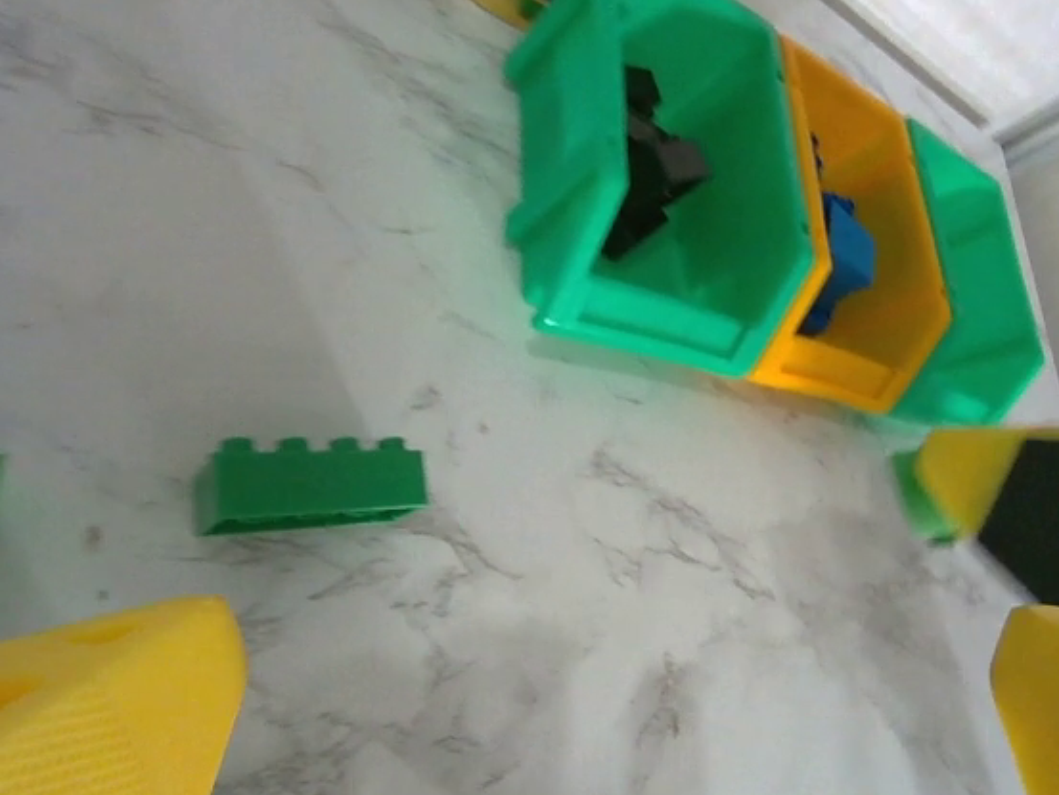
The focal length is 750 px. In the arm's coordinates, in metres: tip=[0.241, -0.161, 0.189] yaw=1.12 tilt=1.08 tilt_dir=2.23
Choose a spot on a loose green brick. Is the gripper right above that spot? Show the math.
Loose green brick: at (309, 485)
Spot straight below the gripper: (242, 679)
Error right in the image ≈ 0.001 m
Error up in the image ≈ 0.054 m
Image right, in the arm's axes = (cos(yaw), sin(yaw)) = (cos(1.12), sin(1.12)) = (0.436, 0.900)
Image up, in the arm's axes = (-sin(yaw), cos(yaw)) = (-0.900, 0.436)
Move = error right × image right + error up × image up = 0.001 × (0.436, 0.900) + 0.054 × (-0.900, 0.436) = (-0.048, 0.024) m
New position = tip + move = (0.241, -0.161) + (-0.048, 0.024) = (0.193, -0.137) m
Length of the move = √((-0.048)² + 0.024²) = 0.054 m
Lined up (within 0.02 m)? 0.054 ≥ 0.02, so no
